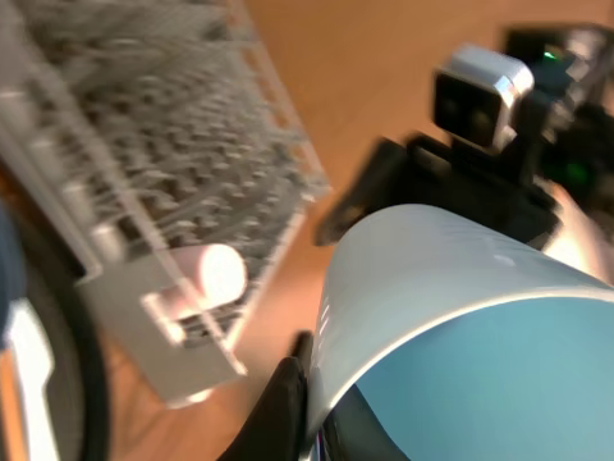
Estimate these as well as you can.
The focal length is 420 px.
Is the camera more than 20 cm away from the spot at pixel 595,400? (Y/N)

N

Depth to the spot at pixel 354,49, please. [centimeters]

85.1 cm

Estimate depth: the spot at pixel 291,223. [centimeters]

72.4 cm

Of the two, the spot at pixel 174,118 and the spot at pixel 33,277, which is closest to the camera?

the spot at pixel 33,277

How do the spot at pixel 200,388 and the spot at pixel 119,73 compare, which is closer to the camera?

the spot at pixel 200,388

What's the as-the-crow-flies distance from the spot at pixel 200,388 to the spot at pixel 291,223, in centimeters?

37.4 cm

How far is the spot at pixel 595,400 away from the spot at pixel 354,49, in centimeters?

86.2 cm

